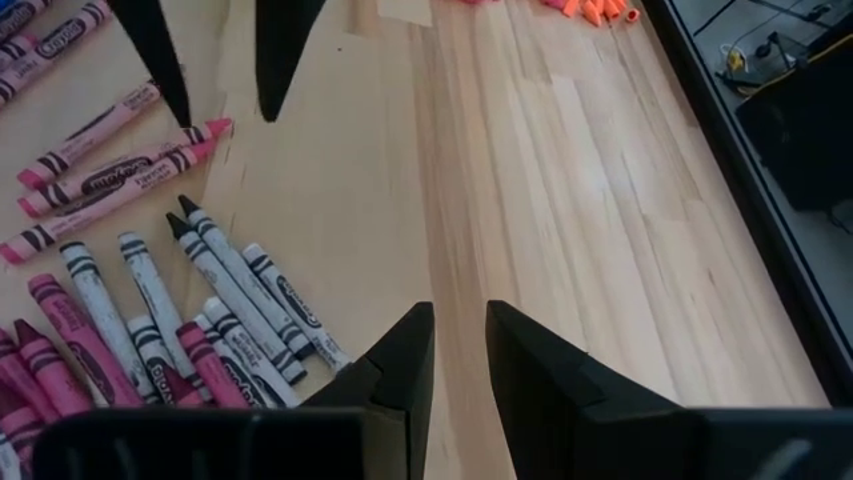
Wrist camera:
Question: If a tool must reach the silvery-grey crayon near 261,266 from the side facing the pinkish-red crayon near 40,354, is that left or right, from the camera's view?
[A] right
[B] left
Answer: [B]

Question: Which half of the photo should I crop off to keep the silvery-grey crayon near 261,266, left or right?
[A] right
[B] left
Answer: [A]

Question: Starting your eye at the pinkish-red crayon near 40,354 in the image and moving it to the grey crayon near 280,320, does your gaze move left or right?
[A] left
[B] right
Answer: [B]

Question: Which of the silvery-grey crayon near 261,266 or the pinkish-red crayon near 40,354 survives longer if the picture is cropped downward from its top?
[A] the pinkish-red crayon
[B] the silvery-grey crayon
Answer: [A]

